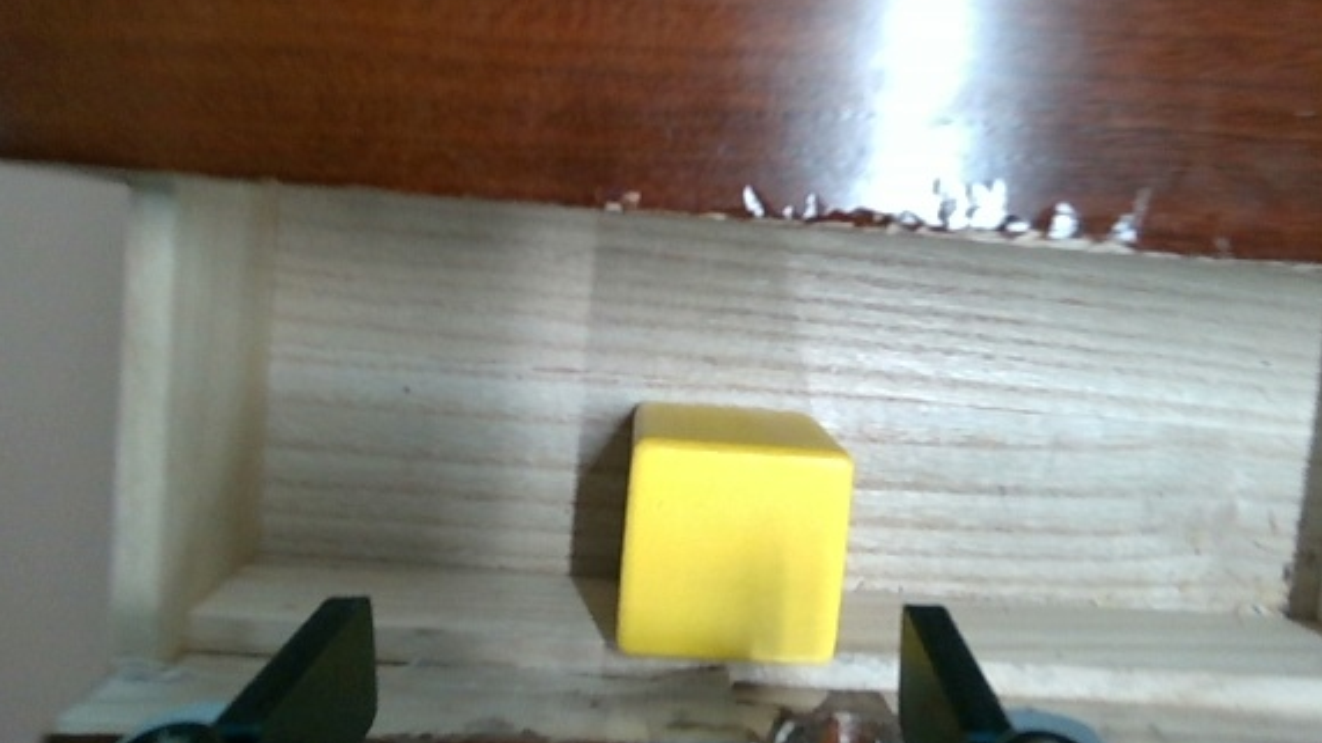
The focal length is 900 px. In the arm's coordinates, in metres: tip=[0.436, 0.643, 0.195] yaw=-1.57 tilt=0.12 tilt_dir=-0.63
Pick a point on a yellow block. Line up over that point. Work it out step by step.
Yellow block: pixel (737, 535)
Where the gripper would land: (643, 565)
Offset right in the picture ≈ 0.021 m
Offset up in the picture ≈ 0.007 m
Picture right, in the arm's axes = (cos(yaw), sin(yaw)) = (cos(-1.57), sin(-1.57)) = (0.001, -1.000)
Picture up, in the arm's axes = (-sin(yaw), cos(yaw)) = (1.000, 0.001)
Move = offset right × picture right + offset up × picture up = 0.021 × (0.001, -1.000) + 0.007 × (1.000, 0.001) = (0.007, -0.021) m
New position = tip + move = (0.436, 0.643) + (0.007, -0.021) = (0.443, 0.622) m
Distance to move = √(0.007² + (-0.021)²) = 0.022 m
Lined up to begin with (within 0.02 m)? 0.022 ≥ 0.02, so no
